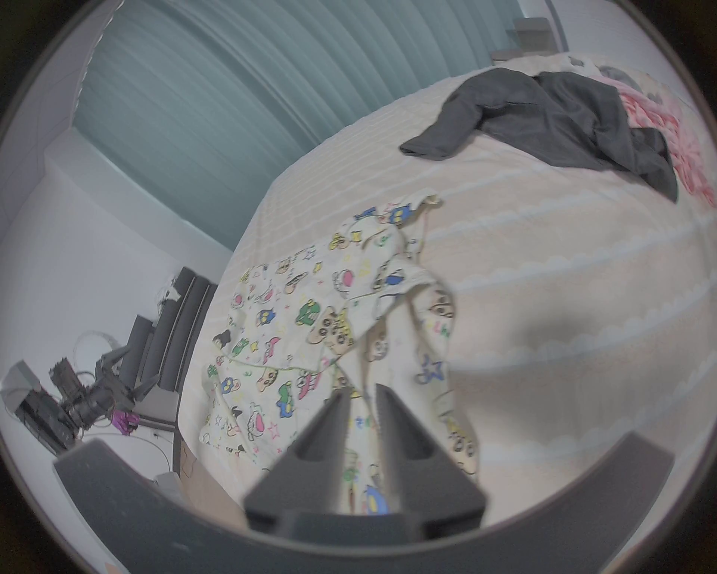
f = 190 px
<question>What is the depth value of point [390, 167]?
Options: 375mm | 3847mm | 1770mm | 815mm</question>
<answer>375mm</answer>
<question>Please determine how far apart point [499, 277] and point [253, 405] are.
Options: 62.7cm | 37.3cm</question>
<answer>37.3cm</answer>
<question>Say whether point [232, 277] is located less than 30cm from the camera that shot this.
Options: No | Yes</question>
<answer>No</answer>
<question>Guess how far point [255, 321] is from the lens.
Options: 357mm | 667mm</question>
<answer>357mm</answer>
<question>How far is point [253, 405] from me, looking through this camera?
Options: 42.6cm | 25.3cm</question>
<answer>25.3cm</answer>
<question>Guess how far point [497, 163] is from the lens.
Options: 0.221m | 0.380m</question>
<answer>0.221m</answer>
